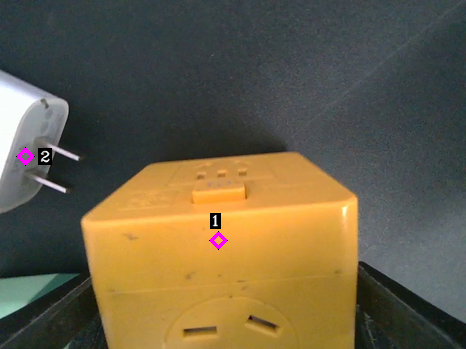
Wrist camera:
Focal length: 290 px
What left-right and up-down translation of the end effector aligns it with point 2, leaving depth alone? 6.8 centimetres left, 3.7 centimetres up
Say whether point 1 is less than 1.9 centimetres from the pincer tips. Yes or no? no
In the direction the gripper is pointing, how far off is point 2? 1.3 centimetres
